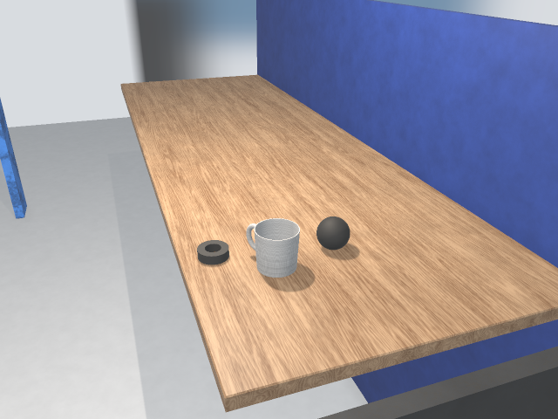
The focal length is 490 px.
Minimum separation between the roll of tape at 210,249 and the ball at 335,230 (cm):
17.5
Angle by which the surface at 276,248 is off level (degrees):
87
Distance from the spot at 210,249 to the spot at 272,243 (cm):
16.5
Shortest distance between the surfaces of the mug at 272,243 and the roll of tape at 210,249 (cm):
3.9
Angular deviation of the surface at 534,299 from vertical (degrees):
90
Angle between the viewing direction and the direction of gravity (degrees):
63
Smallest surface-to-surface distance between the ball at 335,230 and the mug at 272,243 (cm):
5.9
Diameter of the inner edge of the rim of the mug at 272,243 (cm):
8.1
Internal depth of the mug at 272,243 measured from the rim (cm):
7.8
